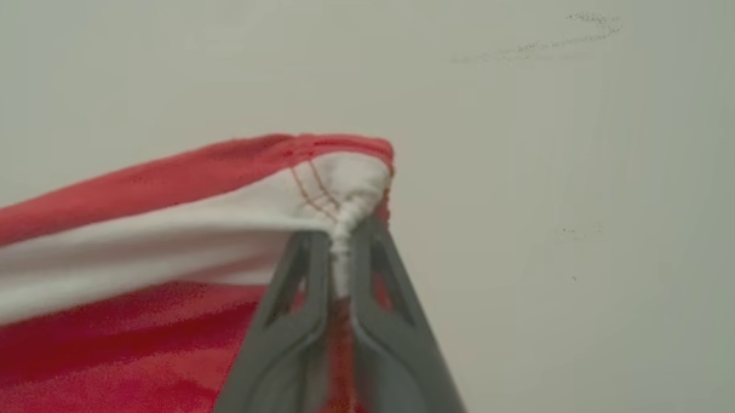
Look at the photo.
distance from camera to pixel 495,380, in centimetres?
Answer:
Close to 47.6 centimetres.
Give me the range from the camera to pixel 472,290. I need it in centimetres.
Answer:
Depth: 48.6 centimetres.
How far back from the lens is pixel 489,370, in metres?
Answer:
That's 0.479 metres.
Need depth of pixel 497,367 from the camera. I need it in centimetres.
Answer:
That's 47.7 centimetres.
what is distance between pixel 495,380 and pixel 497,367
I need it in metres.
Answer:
Straight line: 0.011 metres.
